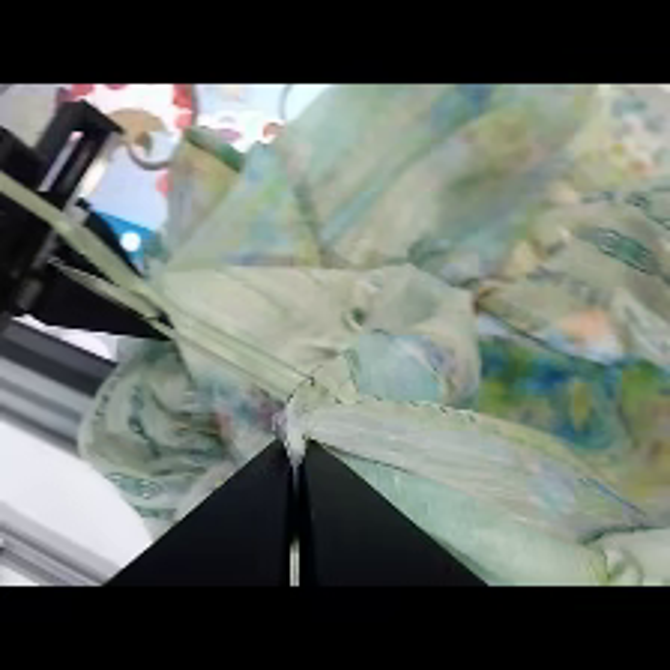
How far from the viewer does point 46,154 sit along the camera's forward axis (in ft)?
0.940

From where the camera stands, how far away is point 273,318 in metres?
0.382

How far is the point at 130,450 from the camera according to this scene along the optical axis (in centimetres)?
46.7

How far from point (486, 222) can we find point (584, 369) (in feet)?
0.324

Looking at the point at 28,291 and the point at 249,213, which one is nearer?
the point at 28,291

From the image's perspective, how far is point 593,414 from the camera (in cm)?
37.4

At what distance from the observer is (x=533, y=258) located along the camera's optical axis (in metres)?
0.385

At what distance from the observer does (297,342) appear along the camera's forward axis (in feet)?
1.238

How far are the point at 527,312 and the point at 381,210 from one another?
0.331ft

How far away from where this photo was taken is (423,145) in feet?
1.257

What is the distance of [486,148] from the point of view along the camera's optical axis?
0.369 m

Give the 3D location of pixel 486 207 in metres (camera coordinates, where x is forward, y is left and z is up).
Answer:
(0.385, -0.109, 0.091)

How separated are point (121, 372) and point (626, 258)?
0.307m

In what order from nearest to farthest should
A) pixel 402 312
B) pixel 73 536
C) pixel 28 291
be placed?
1. pixel 28 291
2. pixel 402 312
3. pixel 73 536

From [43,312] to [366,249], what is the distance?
189 mm

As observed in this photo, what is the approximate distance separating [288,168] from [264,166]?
24mm

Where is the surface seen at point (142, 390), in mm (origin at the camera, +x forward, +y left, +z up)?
(435, 94, -13)

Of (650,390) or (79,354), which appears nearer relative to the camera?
(650,390)

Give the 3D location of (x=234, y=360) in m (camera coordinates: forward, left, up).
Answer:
(0.387, 0.032, 0.005)

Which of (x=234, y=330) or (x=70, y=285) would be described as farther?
(x=234, y=330)

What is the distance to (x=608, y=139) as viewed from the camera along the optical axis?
1.207ft

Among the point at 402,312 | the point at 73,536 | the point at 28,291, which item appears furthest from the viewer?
the point at 73,536

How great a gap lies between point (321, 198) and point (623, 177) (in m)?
0.166
